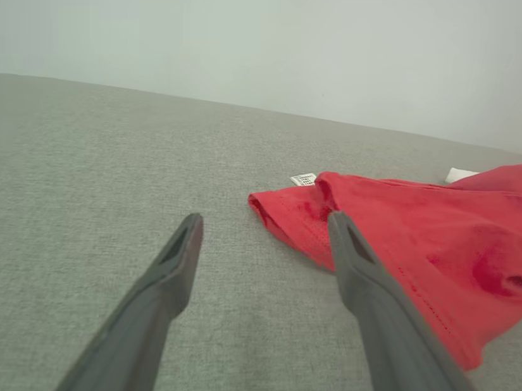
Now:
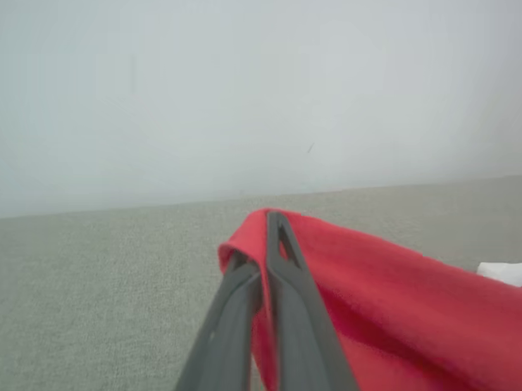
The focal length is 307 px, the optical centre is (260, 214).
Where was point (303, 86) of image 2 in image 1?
[332, 23]
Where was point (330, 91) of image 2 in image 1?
[355, 33]
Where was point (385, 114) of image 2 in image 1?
[401, 67]
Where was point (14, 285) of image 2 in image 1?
[77, 109]
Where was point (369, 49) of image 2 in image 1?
[397, 0]
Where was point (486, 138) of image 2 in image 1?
[490, 111]
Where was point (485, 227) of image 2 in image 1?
[462, 161]
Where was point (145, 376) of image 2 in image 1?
[177, 168]
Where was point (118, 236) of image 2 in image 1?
[157, 101]
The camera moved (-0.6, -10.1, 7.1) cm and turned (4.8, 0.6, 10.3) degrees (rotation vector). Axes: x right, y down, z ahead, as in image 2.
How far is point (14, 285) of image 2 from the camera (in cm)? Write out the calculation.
In image 1: (77, 109)
Lens distortion: too large to triangulate
Estimated depth ≈ 23.5 cm
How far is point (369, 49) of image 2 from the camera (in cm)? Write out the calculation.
In image 1: (397, 0)
Lens distortion: too large to triangulate
Estimated depth ≈ 46.8 cm
